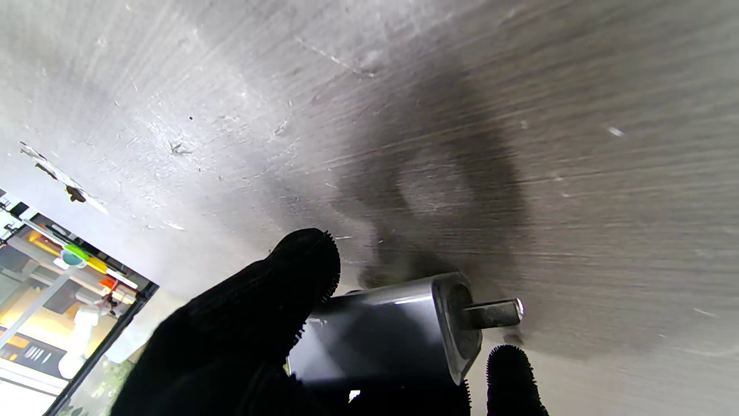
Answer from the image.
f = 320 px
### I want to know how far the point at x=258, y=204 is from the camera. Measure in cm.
~15.0 centimetres

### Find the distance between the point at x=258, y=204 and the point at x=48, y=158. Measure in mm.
~237 millimetres

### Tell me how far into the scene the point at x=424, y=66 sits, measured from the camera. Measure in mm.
~62 millimetres

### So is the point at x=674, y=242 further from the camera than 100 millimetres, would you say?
no

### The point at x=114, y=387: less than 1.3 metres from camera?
yes

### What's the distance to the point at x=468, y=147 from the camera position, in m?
~0.073 metres

